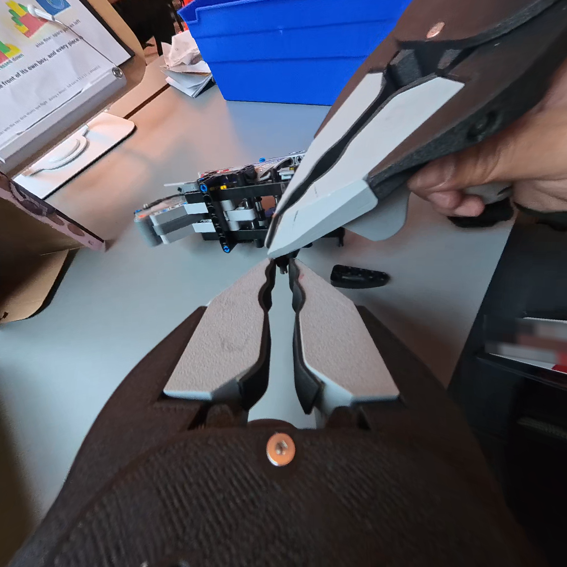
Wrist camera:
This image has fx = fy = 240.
how far between the stand at (46,70) and the blue bin at (276,55)
A) 100 centimeters
B) 28 centimeters
C) 15 centimeters
D) 53 centimeters
Answer:
B) 28 centimeters
Give me the range from the camera to the blue bin at (276,55).
A) 134 centimeters
B) 28 centimeters
C) 80 centimeters
D) 47 centimeters
Answer:
B) 28 centimeters
the depth at the stand at (46,70)?
A) 29 centimeters
B) 64 centimeters
C) 43 centimeters
D) 20 centimeters
Answer:
A) 29 centimeters
From where this photo was taken, how far away is the part-built lego model at (214,208)?
A) 29 centimeters
B) 49 centimeters
C) 10 centimeters
D) 17 centimeters
Answer:
D) 17 centimeters
Under 10 centimeters from the camera, point (381,384)?
A) Yes
B) No
Answer:
A) Yes
What distance is point (530,405) from the camera at?
A) 18 centimeters
B) 36 centimeters
C) 149 centimeters
D) 73 centimeters
Answer:
A) 18 centimeters
How far is point (524,300) away from the part-built lego model at (214,208)?
A) 30 centimeters
B) 3 centimeters
C) 7 centimeters
D) 14 centimeters
Answer:
A) 30 centimeters
Can you tell me which is farther away, point (4,273) or point (524,300)?
A) point (524,300)
B) point (4,273)
Answer:
B) point (4,273)
